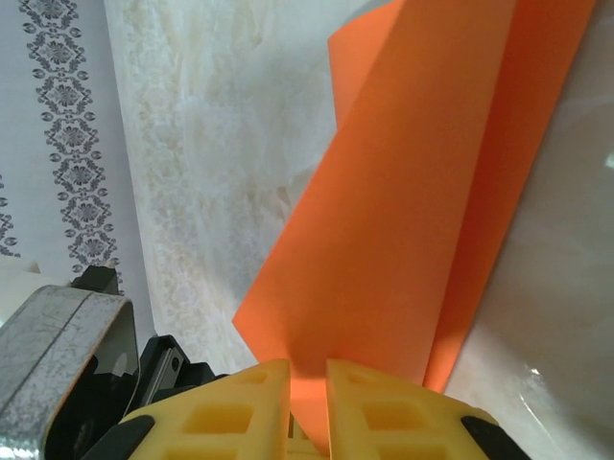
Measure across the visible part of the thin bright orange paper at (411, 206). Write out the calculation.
Actual size ~ 4.4 cm
Opposite edges: (317, 170), (500, 241)
Size in pixels = sqrt((500 - 317)**2 + (241 - 170)**2) = 196 px
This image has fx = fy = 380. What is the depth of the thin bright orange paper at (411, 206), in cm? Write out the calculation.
Depth = focal length * actual size / size in pixels = 380 * 4.4 / 196 = 8.5 cm
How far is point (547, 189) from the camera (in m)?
0.08
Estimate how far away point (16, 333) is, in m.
0.08
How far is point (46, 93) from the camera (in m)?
0.54
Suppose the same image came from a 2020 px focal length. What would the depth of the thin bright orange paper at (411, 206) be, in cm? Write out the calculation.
Depth = focal length * actual size / size in pixels = 2020 * 4.4 / 196 = 45.3 cm
